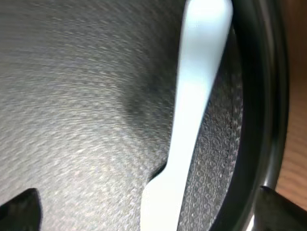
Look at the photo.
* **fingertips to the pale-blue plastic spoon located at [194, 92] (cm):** 7.1
